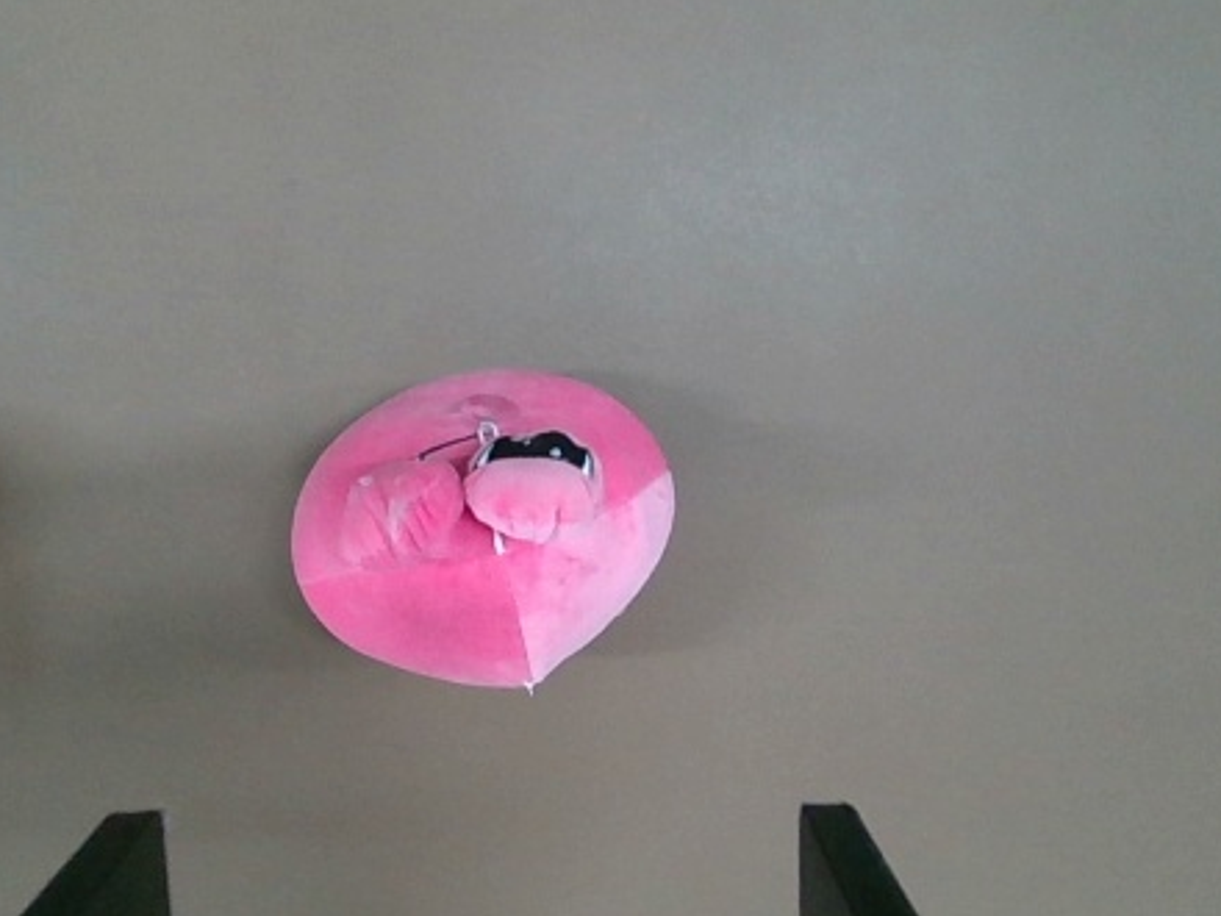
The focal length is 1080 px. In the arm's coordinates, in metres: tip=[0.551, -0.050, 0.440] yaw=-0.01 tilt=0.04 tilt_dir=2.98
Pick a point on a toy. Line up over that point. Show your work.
Toy: pixel (484, 517)
Spot straight below the gripper: (549, 513)
Offset right in the image ~ -0.027 m
Offset up in the image ~ -0.003 m
Image right, in the arm's axes = (cos(yaw), sin(yaw)) = (cos(-0.01), sin(-0.01)) = (1.000, -0.010)
Image up, in the arm's axes = (-sin(yaw), cos(yaw)) = (0.010, 1.000)
Move = offset right * image right + offset up * image up = -0.027 * (1.000, -0.010) + (-0.003) * (0.010, 1.000) = (-0.027, -0.003) m
Goal = tip + move = (0.551, -0.050) + (-0.027, -0.003) = (0.524, -0.053) m
Distance to move = sqrt((-0.027)**2 + (-0.003)**2) = 0.027 m
Already lined up (within 0.02 m)? 0.027 >= 0.02, so no
